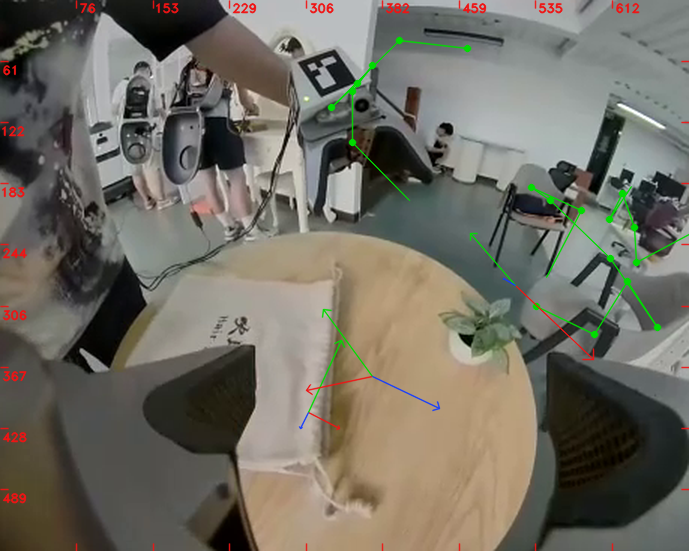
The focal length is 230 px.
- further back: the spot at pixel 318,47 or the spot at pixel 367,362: the spot at pixel 318,47
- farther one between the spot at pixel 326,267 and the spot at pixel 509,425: the spot at pixel 326,267
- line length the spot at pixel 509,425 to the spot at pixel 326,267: 363 mm
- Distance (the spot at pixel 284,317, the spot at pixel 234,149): 1545 mm
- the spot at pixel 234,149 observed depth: 1396 mm
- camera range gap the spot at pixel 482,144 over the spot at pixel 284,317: 2403 mm
